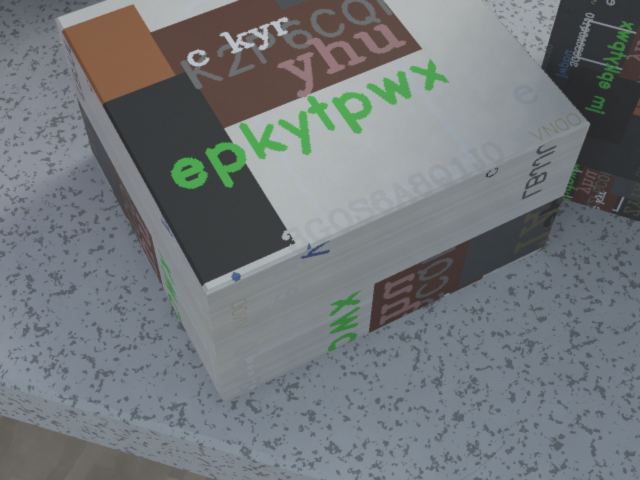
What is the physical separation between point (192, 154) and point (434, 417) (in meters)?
0.10

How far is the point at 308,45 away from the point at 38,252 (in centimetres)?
10.7

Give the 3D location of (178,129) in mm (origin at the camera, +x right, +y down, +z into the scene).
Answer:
(-36, -28, 257)

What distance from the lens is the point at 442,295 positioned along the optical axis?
0.30 meters

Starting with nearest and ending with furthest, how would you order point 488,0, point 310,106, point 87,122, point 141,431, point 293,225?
point 293,225 → point 310,106 → point 141,431 → point 87,122 → point 488,0

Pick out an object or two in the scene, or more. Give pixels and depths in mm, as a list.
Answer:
- box (317, 161): 252 mm

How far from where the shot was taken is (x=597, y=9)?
0.845 ft

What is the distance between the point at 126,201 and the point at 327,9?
3.19 inches

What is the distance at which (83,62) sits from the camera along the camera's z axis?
269mm

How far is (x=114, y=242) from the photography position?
12.28 inches

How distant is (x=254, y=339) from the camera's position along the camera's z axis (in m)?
0.26

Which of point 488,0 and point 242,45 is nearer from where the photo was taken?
point 242,45

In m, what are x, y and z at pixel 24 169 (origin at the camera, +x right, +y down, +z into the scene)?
(-0.095, -0.023, 0.327)

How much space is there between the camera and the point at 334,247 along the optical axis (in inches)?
9.62

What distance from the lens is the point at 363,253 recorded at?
0.25 m

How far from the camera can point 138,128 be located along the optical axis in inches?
10.12

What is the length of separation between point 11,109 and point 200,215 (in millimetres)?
128

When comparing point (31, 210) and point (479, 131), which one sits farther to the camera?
point (31, 210)
